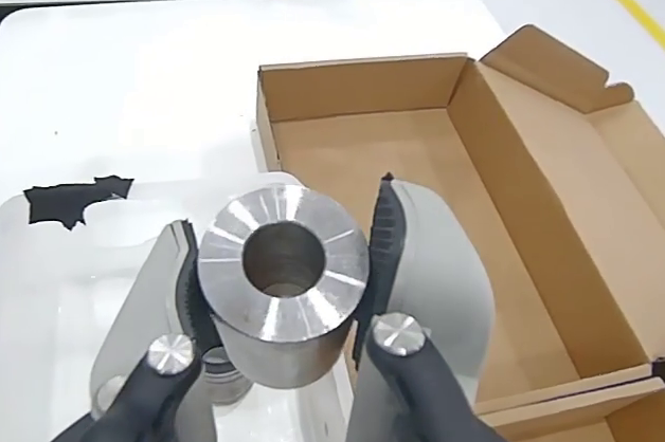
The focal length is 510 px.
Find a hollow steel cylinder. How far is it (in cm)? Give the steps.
Location: (277, 321)
Edge pixels: (198, 253), (354, 312)
Apparent span = √((354 - 198)² + (312 - 253)²) = 167 px
Real span ≈ 3.7 cm
Depth = focal length × real span / apparent span = 510 × 3.7 / 167 = 11.3 cm
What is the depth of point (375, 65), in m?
0.465
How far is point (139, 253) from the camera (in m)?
0.386
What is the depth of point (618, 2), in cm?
186.2
